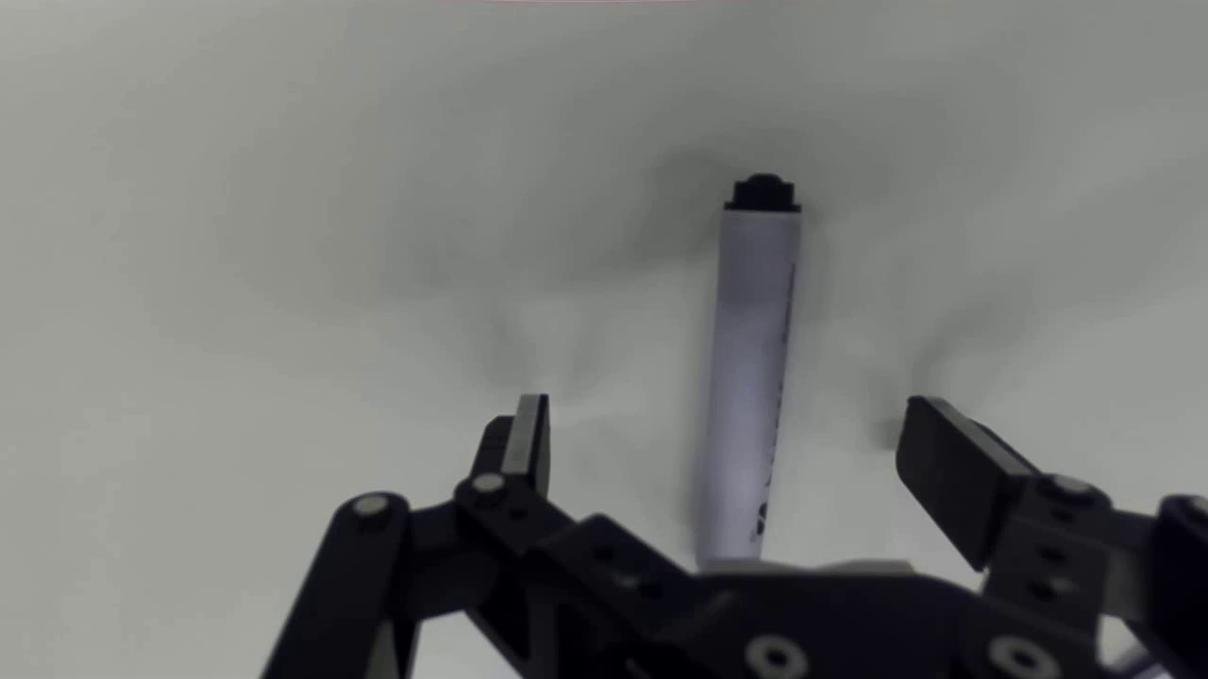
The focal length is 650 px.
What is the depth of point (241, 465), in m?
0.178
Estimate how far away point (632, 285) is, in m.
0.159
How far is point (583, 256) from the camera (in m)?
0.159
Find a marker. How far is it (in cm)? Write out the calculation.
Location: (750, 377)
Edges: (708, 369), (784, 377)
Size in the image = sqrt((784 - 708)^2 + (377 - 369)^2) = 76 px
Actual size ≈ 1.7 cm
Distance from the camera = focal length * actual size / size in the image = 650 * 1.7 / 76 = 14.5 cm
